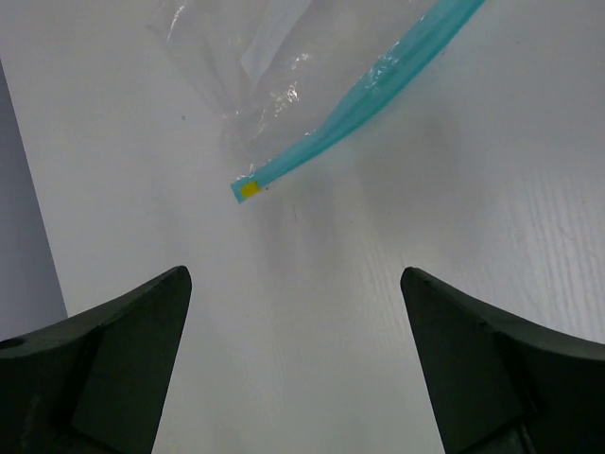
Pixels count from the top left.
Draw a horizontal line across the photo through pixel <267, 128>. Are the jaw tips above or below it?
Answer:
Below
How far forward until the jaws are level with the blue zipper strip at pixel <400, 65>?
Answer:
163 millimeters
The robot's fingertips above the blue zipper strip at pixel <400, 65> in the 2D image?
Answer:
Nope
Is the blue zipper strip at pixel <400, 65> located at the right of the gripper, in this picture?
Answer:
Yep
